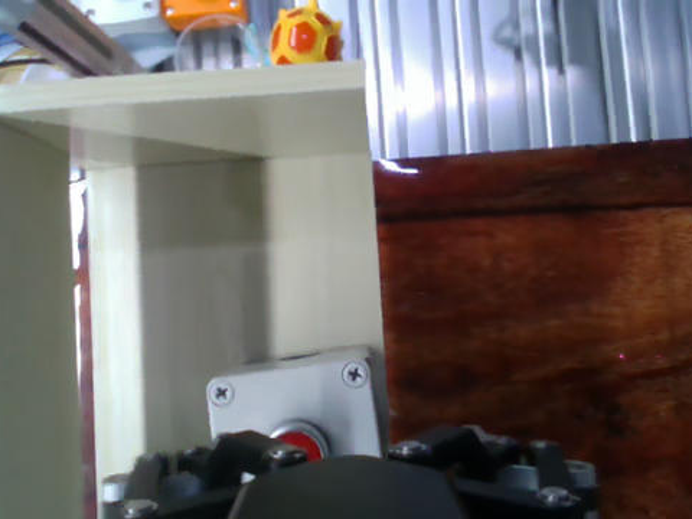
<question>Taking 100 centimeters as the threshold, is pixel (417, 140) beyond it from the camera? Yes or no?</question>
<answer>no</answer>
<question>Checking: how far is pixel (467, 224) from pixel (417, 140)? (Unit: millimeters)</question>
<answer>I'd say 95 millimeters.</answer>
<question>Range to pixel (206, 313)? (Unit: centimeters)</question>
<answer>The camera is 36.6 centimeters from pixel (206, 313).</answer>
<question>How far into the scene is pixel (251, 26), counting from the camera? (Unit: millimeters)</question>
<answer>I'd estimate 616 millimeters.</answer>
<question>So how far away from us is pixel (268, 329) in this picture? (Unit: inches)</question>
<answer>Maybe 14.3 inches.</answer>
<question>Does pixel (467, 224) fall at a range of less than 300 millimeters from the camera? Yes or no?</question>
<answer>no</answer>
